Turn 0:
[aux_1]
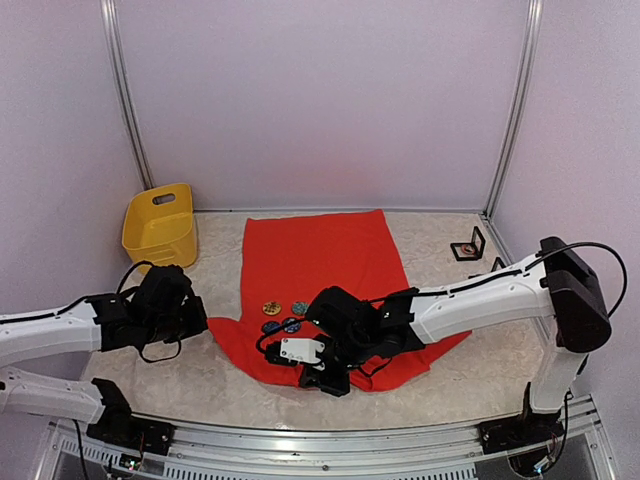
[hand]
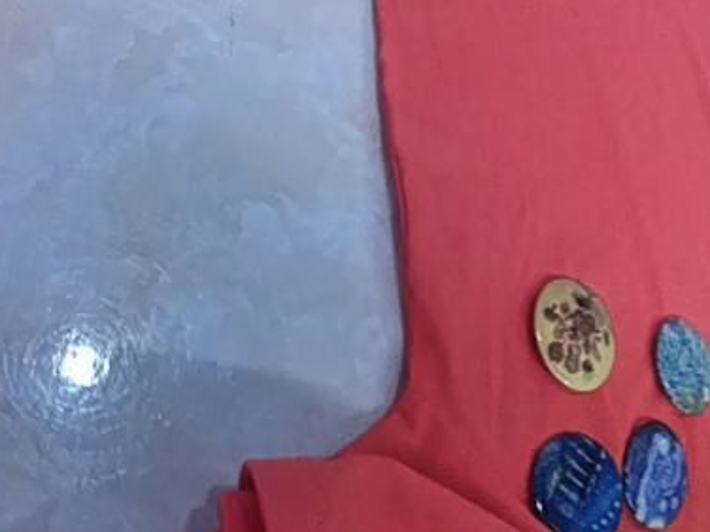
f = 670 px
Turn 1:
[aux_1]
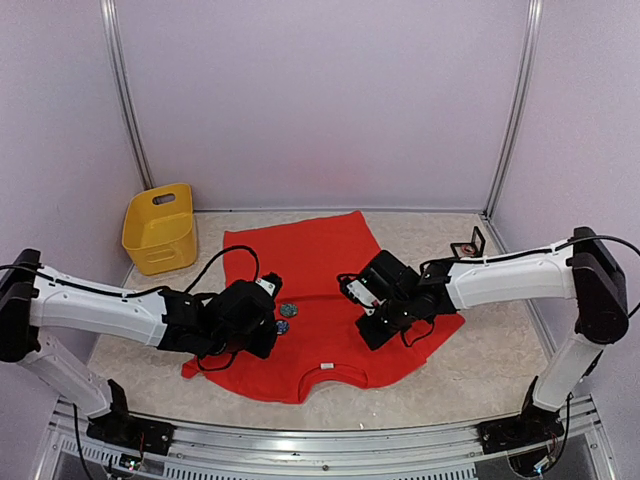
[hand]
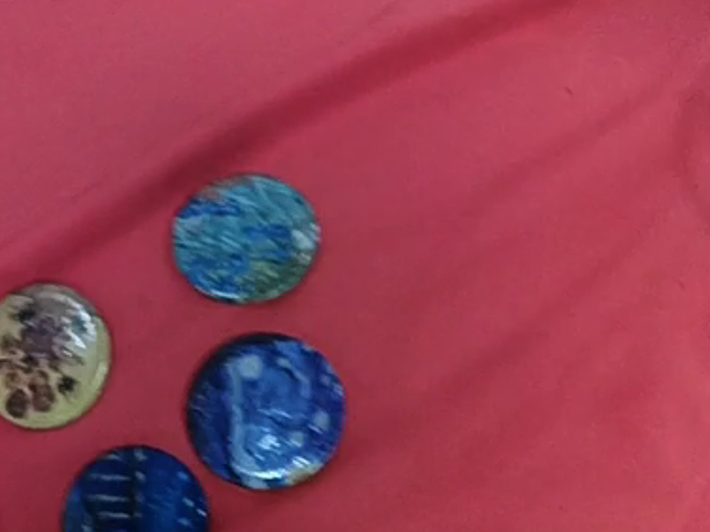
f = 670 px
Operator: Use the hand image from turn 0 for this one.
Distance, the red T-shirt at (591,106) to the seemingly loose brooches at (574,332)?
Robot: About 117 mm
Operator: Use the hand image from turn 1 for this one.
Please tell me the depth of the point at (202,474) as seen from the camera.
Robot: About 174 mm
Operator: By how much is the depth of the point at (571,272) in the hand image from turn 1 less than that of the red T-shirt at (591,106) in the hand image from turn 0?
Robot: 99 mm
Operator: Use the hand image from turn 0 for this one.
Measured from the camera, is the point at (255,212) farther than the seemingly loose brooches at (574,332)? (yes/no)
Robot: No
